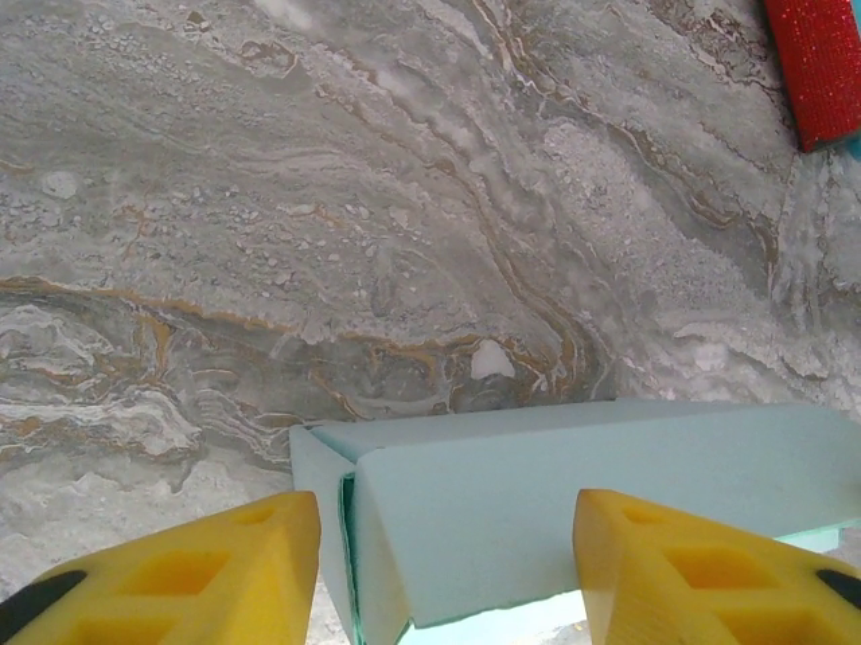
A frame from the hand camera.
Depth-wise, along the approach, the red glitter microphone lies in front of the fingers by 11.2 inches.
Depth-wise, along the approach, the paper box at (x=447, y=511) lies in front of the fingers by 0.5 inches.
The side offset from the fingertips to the red glitter microphone works out to 8.6 inches right.
Measured in the wrist cam image, the red glitter microphone's vertical distance from the end effector's aim line is 3.7 inches up.
